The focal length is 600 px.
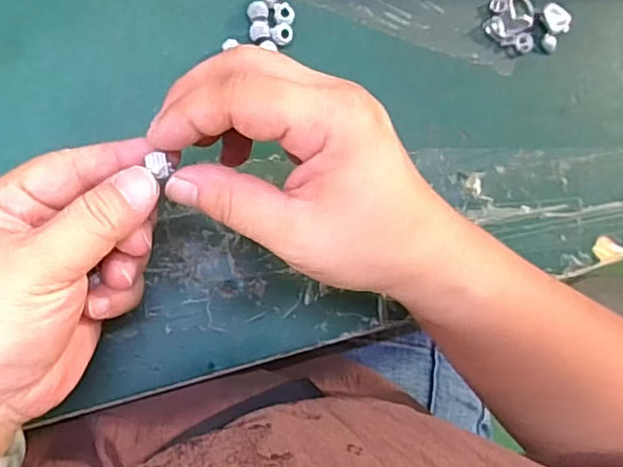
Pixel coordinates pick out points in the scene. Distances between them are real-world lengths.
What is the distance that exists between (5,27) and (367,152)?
0.203m

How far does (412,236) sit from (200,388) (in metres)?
0.148

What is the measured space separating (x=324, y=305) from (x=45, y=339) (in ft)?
0.464

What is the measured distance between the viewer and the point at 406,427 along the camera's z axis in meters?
0.235

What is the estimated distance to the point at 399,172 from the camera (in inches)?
8.28

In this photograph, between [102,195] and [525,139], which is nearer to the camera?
[102,195]

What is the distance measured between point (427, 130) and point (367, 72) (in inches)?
1.74

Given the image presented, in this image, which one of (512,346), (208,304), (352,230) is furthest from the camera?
(208,304)

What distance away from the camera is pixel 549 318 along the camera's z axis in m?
0.242

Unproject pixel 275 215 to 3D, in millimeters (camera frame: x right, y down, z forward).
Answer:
(-13, -7, 214)

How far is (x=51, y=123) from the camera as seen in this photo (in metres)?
0.287

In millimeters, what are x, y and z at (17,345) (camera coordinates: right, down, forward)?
(-98, 38, 194)

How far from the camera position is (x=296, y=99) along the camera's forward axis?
0.200m

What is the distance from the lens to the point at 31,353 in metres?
0.198

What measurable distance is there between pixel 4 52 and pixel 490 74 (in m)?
0.251

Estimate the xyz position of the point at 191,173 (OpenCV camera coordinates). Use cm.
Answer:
(-4.5, -2.2, 22.0)

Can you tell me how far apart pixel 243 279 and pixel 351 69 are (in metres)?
0.124

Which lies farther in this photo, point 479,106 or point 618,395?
point 479,106

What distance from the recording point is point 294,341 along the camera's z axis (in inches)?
11.68

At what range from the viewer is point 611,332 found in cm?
25.7

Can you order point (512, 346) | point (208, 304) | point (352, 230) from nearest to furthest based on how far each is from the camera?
point (352, 230) < point (512, 346) < point (208, 304)

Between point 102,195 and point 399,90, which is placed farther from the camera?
point 399,90

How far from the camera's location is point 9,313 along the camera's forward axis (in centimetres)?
19.1
